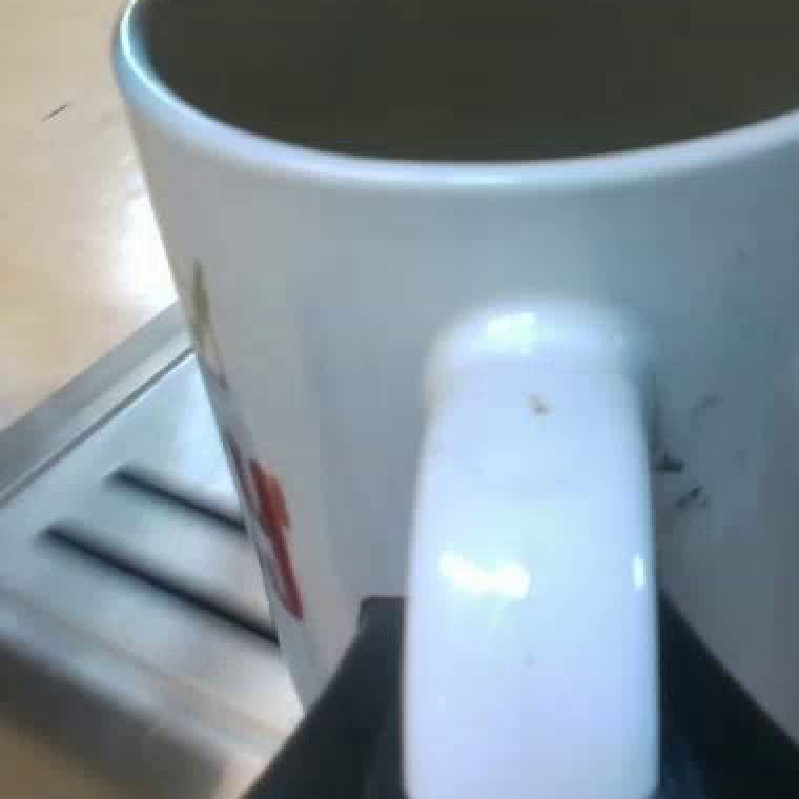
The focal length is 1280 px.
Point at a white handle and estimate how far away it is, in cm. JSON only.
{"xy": [533, 726], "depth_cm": 8.1}
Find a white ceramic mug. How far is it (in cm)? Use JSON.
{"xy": [587, 175], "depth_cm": 10.2}
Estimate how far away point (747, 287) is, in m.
0.111
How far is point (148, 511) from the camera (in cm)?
21.2
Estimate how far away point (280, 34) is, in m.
0.151
